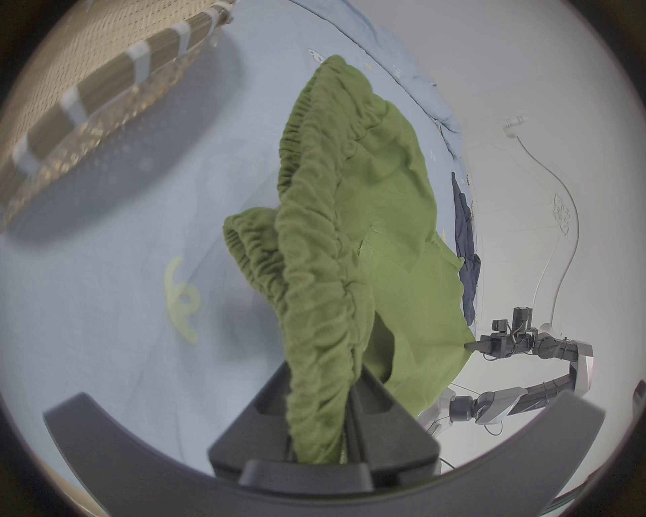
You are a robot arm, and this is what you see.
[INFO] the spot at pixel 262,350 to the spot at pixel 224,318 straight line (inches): 1.5
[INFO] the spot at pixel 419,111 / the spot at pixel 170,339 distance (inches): 30.4
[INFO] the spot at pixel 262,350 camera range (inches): 4.6
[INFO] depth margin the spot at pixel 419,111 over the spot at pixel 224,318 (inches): 12.8
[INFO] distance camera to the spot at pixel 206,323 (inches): 3.8
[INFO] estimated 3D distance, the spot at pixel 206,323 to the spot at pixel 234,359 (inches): 1.3
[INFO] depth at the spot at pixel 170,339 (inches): 3.1
